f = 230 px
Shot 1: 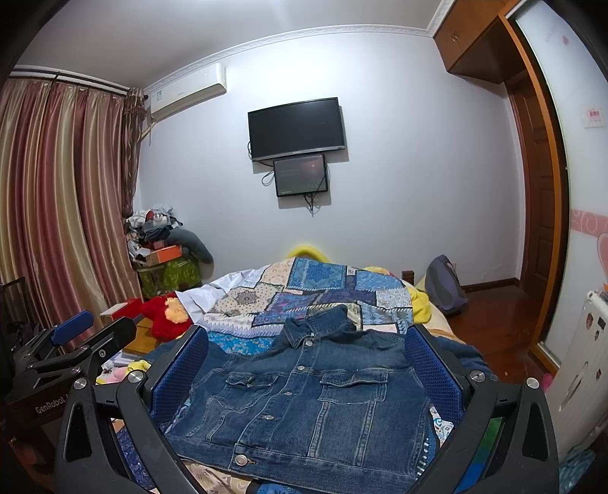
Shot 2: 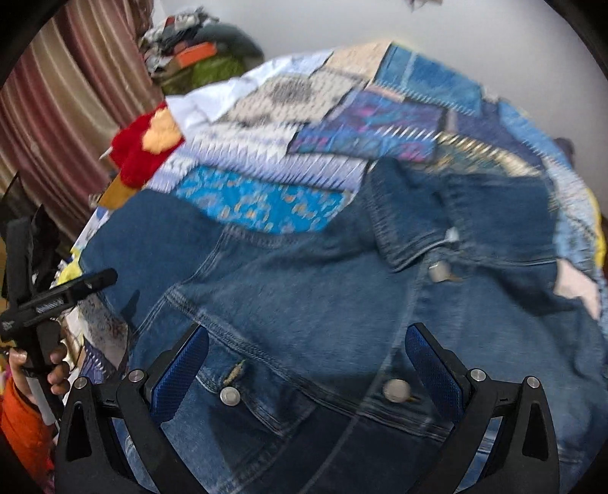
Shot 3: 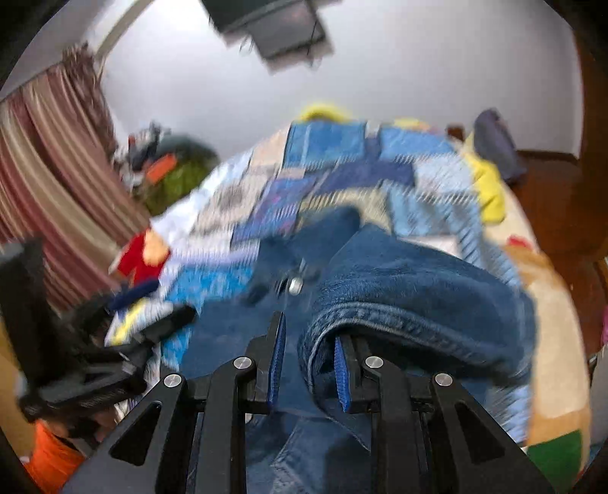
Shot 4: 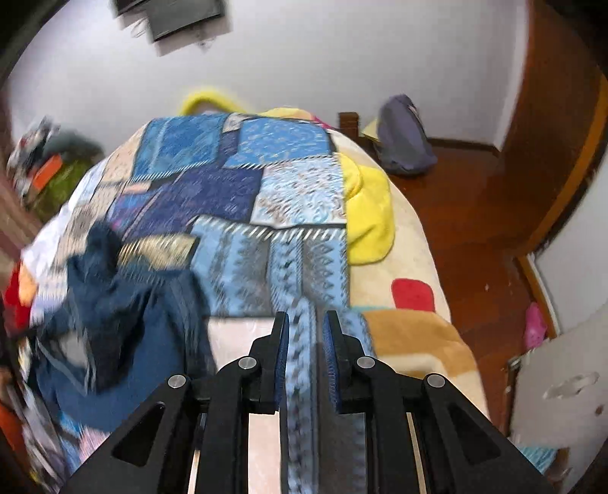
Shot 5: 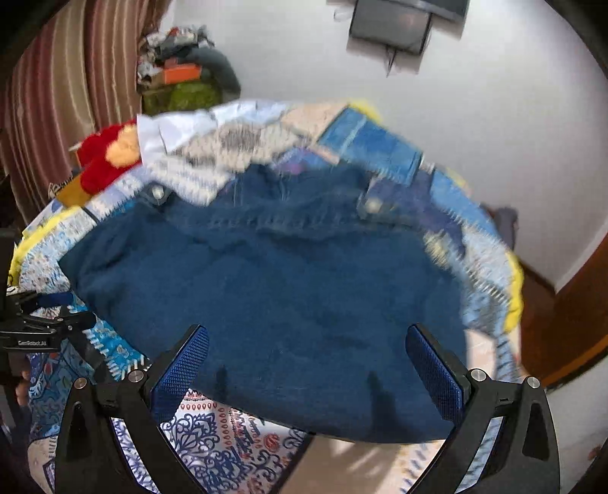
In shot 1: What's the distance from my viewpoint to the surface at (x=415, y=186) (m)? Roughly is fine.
1.6
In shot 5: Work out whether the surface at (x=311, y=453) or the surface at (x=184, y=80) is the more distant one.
surface at (x=184, y=80)
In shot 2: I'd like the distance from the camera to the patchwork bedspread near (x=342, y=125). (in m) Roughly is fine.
0.3
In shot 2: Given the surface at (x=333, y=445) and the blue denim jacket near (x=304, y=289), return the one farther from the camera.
blue denim jacket near (x=304, y=289)
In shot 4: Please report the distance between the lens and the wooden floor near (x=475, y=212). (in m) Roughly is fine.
1.0
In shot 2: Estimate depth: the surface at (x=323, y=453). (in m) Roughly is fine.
0.1
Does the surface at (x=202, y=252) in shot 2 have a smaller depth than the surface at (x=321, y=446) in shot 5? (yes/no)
No.
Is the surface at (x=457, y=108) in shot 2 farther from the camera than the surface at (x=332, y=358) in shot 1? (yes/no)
No.
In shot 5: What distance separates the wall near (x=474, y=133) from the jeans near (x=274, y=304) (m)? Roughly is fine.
1.4
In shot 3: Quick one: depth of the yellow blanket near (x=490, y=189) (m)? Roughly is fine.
0.3
